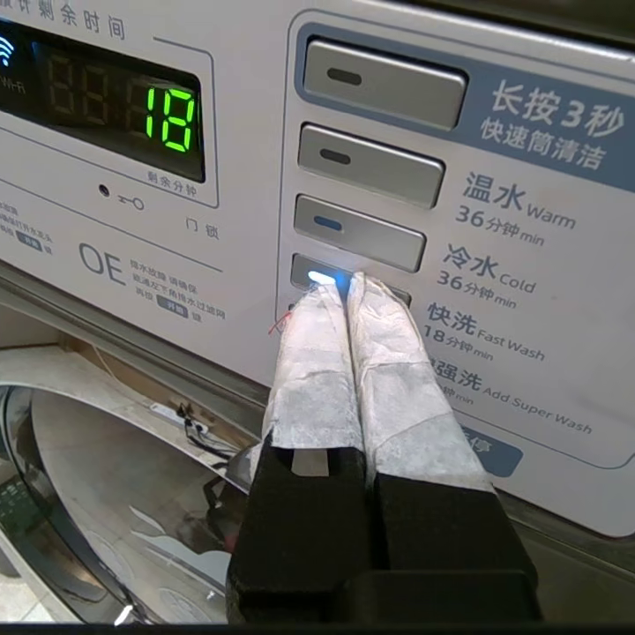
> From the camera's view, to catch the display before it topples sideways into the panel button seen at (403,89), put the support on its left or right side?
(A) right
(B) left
(A) right
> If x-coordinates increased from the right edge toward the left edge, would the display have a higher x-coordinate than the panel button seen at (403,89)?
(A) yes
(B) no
(A) yes
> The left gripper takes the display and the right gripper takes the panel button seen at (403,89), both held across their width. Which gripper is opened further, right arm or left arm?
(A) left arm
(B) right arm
(A) left arm
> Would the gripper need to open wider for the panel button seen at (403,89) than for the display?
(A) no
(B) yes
(A) no
